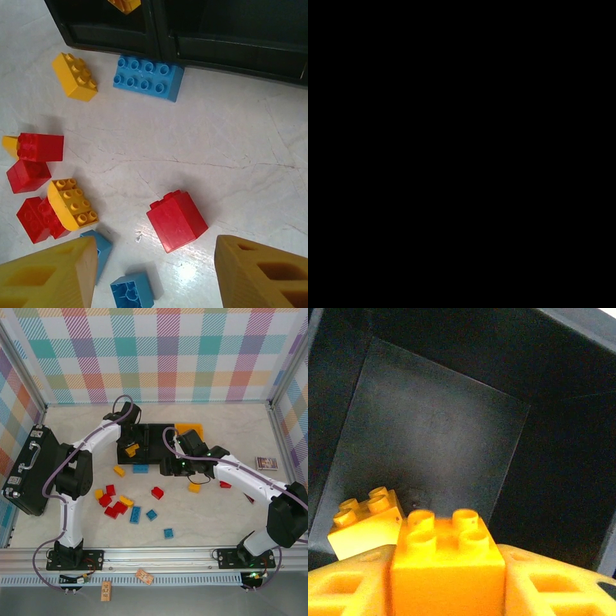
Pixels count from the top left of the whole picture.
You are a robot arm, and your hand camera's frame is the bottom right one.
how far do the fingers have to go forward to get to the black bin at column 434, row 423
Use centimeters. roughly 6.8 centimeters
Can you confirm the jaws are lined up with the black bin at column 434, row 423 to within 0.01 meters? no
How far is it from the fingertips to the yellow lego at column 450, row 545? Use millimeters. roughly 21 millimeters
